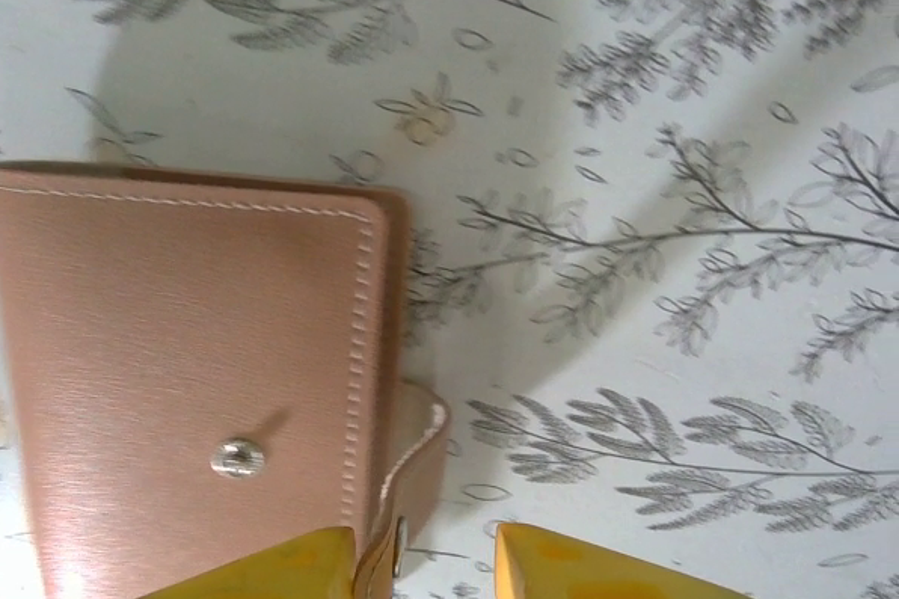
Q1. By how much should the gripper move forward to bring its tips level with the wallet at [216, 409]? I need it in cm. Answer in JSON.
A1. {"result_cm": 2.6}

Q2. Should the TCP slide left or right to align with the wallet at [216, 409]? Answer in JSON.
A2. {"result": "left"}

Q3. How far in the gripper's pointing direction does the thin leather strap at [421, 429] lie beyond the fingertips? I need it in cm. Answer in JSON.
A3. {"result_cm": 4.2}

